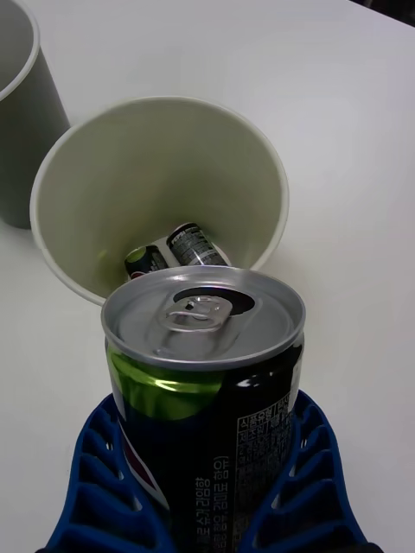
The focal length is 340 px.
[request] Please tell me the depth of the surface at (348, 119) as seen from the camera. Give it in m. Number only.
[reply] 0.577
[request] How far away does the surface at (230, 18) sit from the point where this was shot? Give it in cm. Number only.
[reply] 67.5
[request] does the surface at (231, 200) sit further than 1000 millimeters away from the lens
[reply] Nope.
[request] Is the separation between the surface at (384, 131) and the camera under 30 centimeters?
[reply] Nope.
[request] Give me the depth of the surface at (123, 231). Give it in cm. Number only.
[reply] 43.2
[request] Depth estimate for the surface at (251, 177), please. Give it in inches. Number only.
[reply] 13.0
